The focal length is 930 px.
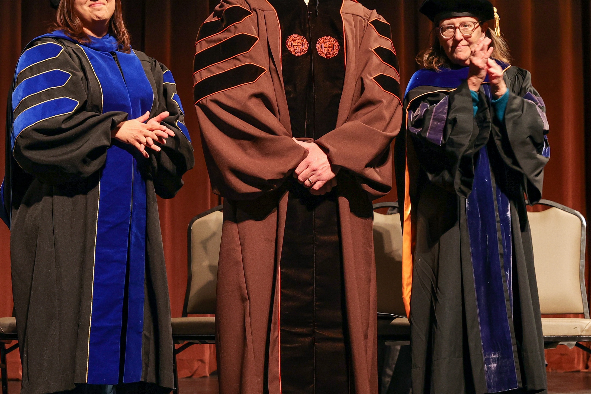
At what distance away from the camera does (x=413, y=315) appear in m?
3.24

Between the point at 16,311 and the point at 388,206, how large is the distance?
6.90ft

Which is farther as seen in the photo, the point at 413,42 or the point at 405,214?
the point at 413,42

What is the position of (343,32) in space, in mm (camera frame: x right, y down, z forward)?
(168, -579, 3244)

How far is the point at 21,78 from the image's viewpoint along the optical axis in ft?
10.5

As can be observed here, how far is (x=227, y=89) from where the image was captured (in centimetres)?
309

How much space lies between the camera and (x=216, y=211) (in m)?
4.50

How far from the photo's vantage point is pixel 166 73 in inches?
141

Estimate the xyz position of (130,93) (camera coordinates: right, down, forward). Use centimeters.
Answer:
(-60, -38, 334)

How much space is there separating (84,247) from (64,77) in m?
0.59

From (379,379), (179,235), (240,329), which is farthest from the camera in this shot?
(179,235)

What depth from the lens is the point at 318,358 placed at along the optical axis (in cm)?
307

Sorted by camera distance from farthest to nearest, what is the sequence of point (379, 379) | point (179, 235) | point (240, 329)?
1. point (179, 235)
2. point (379, 379)
3. point (240, 329)

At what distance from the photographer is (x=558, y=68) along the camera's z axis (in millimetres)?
6757

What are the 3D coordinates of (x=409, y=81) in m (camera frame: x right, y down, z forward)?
(0.45, -0.45, 3.63)

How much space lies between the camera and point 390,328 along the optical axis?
3980 mm

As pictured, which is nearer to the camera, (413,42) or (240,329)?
(240,329)

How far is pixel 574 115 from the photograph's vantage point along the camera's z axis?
268 inches

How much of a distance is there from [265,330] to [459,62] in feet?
3.96

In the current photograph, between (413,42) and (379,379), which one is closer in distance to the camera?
(379,379)

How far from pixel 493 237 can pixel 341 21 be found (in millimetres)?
924

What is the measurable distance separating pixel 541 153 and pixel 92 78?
162 cm

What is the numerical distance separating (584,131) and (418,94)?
4.02 meters
